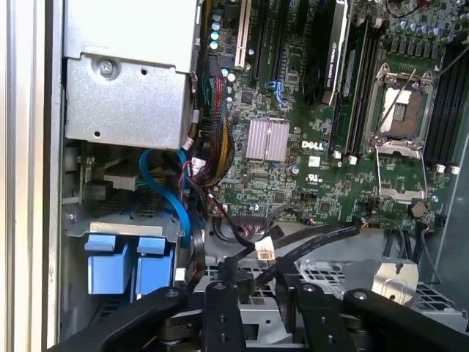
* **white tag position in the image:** [264, 250]
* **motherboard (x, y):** [293, 147]
